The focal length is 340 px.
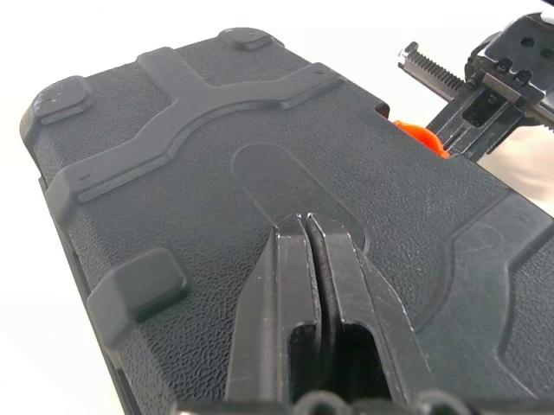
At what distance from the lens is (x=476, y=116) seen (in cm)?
14.9

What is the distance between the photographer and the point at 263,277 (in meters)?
0.068

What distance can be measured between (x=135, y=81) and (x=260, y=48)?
6.1cm

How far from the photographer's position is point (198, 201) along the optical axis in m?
0.115

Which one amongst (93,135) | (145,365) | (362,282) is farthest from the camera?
(93,135)

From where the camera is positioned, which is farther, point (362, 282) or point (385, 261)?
point (385, 261)

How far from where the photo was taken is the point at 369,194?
11.8cm

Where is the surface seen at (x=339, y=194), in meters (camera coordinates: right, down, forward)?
(0.022, -0.005, 0.118)

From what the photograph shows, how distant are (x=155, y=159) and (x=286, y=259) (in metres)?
0.078

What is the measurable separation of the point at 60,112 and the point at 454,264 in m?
0.160

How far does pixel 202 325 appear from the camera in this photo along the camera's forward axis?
90mm

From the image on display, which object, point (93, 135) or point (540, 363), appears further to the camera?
point (93, 135)

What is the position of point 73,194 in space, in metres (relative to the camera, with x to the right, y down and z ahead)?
(-0.068, -0.005, 0.115)

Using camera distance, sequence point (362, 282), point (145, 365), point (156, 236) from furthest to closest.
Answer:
point (156, 236) > point (145, 365) > point (362, 282)

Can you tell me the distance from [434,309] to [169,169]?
0.097 m

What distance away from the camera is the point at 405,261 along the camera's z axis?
0.103 metres

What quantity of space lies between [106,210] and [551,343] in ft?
0.454

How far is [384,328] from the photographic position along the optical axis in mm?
58

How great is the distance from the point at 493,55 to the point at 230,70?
0.118 m

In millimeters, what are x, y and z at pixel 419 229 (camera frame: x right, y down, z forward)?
(46, 6, 110)

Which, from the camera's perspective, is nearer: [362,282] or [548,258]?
[362,282]

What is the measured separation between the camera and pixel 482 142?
14.5cm

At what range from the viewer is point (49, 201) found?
4.84 inches
